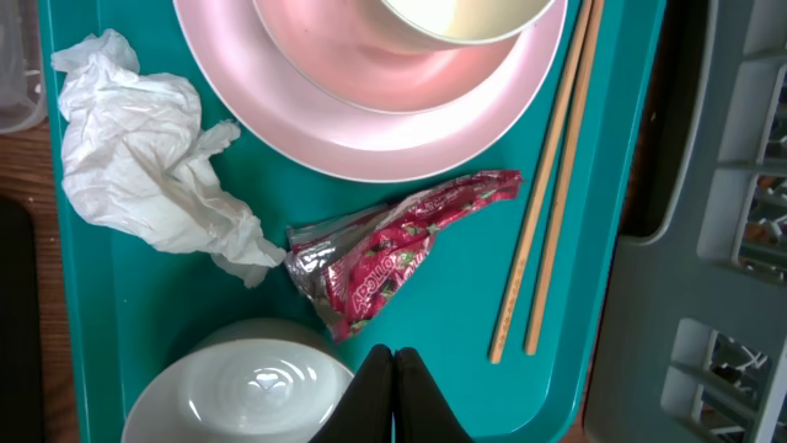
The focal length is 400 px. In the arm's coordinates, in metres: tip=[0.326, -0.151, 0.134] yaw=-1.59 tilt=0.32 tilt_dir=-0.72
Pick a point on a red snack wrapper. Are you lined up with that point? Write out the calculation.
Red snack wrapper: pixel (359, 252)
Spot straight below the gripper: (350, 256)
Error right in the picture ~ 0.005 m
Error up in the picture ~ -0.001 m
Picture right, in the arm's axes = (cos(yaw), sin(yaw)) = (cos(-1.59), sin(-1.59)) = (-0.019, -1.000)
Picture up, in the arm's axes = (-sin(yaw), cos(yaw)) = (1.000, -0.019)
Move = error right * picture right + error up * picture up = 0.005 * (-0.019, -1.000) + (-0.001) * (1.000, -0.019) = (-0.001, -0.005) m
New position = tip + move = (0.326, -0.151) + (-0.001, -0.005) = (0.325, -0.156) m
Distance to move = sqrt((-0.001)**2 + (-0.005)**2) = 0.005 m
Lined up (within 0.02 m)? 0.005 < 0.02, so yes
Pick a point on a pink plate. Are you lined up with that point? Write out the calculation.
Pink plate: pixel (386, 81)
Spot straight below the gripper: (350, 256)
Error right in the picture ~ 0.021 m
Error up in the picture ~ 0.079 m
Picture right, in the arm's axes = (cos(yaw), sin(yaw)) = (cos(-1.59), sin(-1.59)) = (-0.019, -1.000)
Picture up, in the arm's axes = (-sin(yaw), cos(yaw)) = (1.000, -0.019)
Move = error right * picture right + error up * picture up = 0.021 * (-0.019, -1.000) + 0.079 * (1.000, -0.019) = (0.079, -0.023) m
New position = tip + move = (0.326, -0.151) + (0.079, -0.023) = (0.405, -0.174) m
Distance to move = sqrt(0.079**2 + (-0.023)**2) = 0.082 m
Lined up (within 0.02 m)? 0.082 >= 0.02, so no
